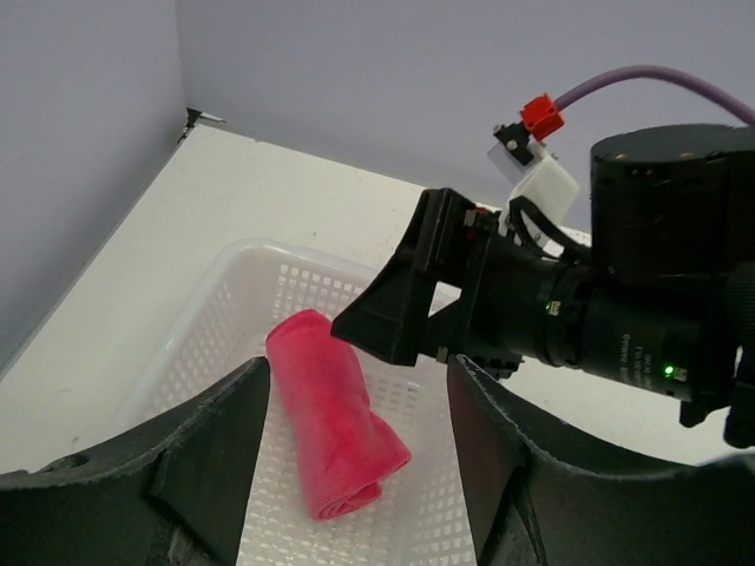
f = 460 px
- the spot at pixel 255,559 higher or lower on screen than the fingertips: lower
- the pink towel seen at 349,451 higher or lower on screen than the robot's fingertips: lower
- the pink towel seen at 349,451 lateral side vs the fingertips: left
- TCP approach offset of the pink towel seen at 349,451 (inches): 2.2
